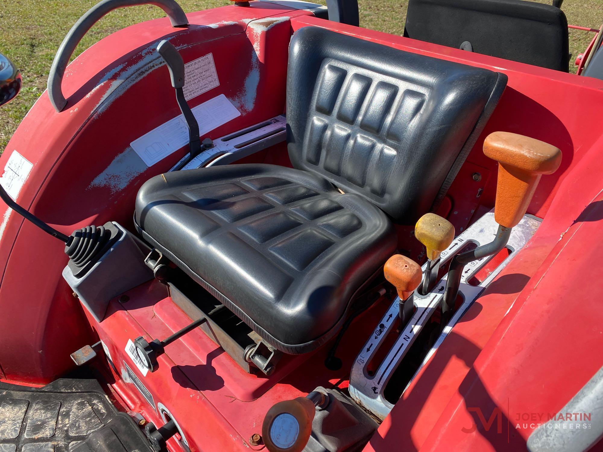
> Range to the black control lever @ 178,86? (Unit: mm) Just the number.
1357
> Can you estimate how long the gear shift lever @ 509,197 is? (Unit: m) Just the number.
0.276
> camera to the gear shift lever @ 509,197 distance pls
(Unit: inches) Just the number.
34.5
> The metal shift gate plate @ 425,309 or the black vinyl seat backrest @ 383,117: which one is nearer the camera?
metal shift gate plate
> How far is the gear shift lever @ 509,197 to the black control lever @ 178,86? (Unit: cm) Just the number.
77.0
